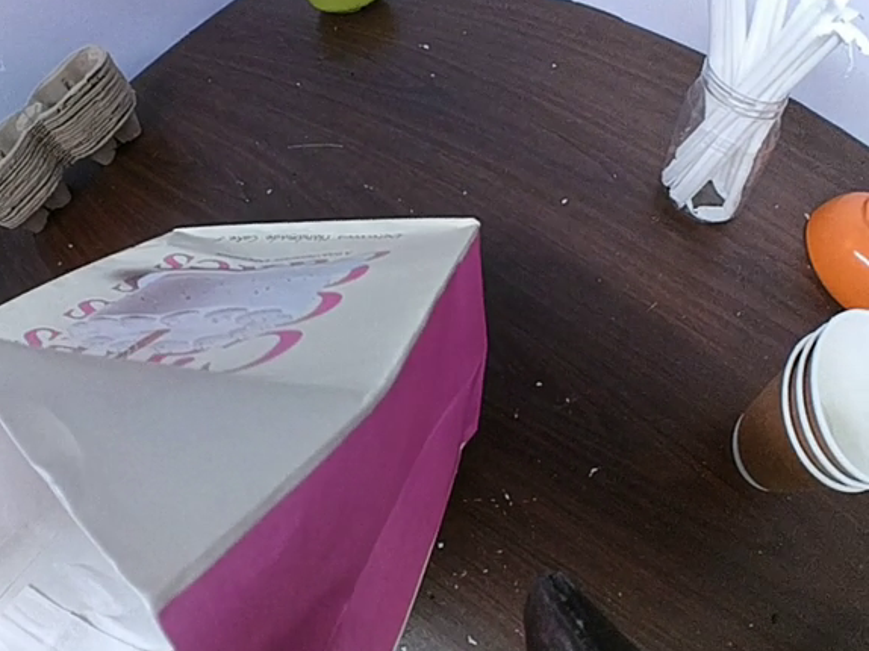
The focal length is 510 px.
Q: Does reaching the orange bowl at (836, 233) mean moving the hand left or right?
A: right
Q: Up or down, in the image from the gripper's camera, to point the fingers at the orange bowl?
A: up
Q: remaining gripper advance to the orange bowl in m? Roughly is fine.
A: about 0.23 meters
